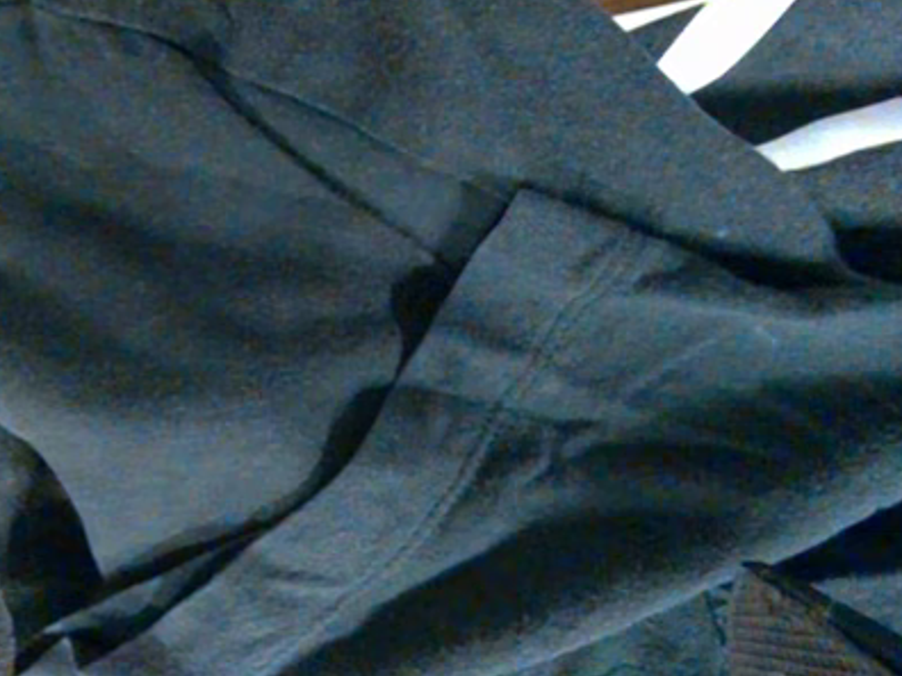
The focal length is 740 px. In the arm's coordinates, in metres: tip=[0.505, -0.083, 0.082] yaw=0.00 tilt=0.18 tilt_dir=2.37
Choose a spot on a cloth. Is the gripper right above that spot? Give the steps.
Cloth: at (383, 351)
Going straight down, the gripper lands at: (401, 443)
Error right in the image ≈ -0.005 m
Error up in the image ≈ 0.015 m
Image right, in the arm's axes = (cos(yaw), sin(yaw)) = (cos(0.00), sin(0.00)) = (1.000, 0.000)
Image up, in the arm's axes = (-sin(yaw), cos(yaw)) = (0.000, 1.000)
Move = error right · image right + error up · image up = -0.005 · (1.000, 0.000) + 0.015 · (0.000, 1.000) = (-0.005, 0.015) m
New position = tip + move = (0.505, -0.083) + (-0.005, 0.015) = (0.500, -0.068) m
Distance to move = √((-0.005)² + 0.015²) = 0.016 m
Lined up (within 0.02 m)? 0.016 < 0.02, so yes
